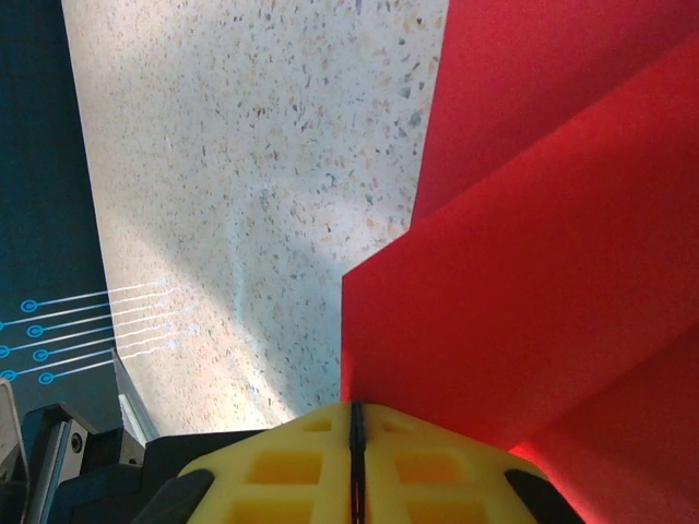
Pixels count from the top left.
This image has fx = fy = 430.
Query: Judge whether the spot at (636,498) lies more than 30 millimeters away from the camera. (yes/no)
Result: Yes.
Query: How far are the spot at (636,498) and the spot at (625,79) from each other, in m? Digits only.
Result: 0.068
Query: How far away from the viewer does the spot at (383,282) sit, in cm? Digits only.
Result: 8.4
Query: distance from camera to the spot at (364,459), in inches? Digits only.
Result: 2.6
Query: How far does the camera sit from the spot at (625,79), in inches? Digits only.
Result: 2.5
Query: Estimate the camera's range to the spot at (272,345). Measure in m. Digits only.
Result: 0.187
